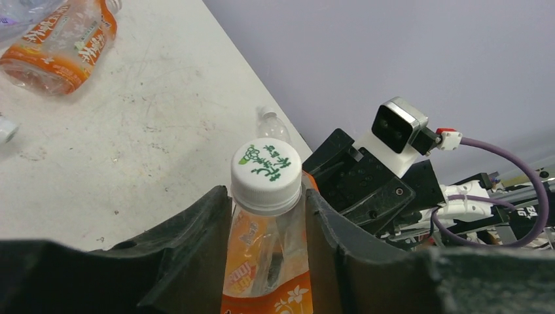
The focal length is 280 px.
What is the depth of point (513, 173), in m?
0.712
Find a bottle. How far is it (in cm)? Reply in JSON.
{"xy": [49, 61], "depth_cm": 33.2}
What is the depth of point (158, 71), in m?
0.498
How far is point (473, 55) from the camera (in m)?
0.582
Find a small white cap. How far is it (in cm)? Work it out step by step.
Location: (266, 165)
Endpoints: (266, 138), (266, 215)
Size in pixels = 215 − 138 = 77 px
Real size ≈ 3.8 cm
Depth = focal length × real size ÷ size in pixels = 280 × 3.8 ÷ 77 = 13.8 cm
